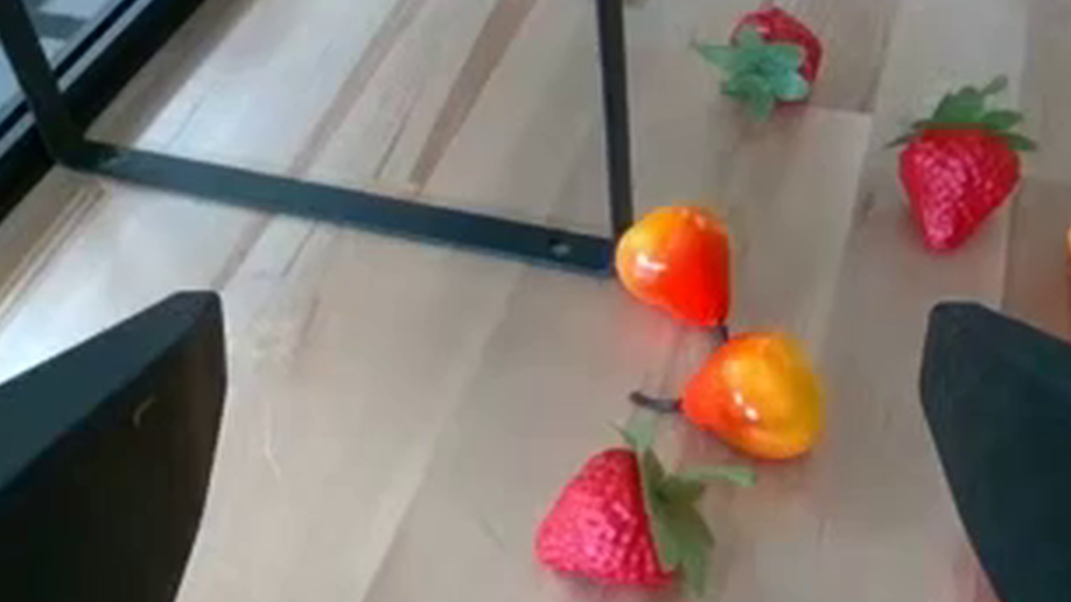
the strawberry near x=960, y=145 measured width: 0.041 m
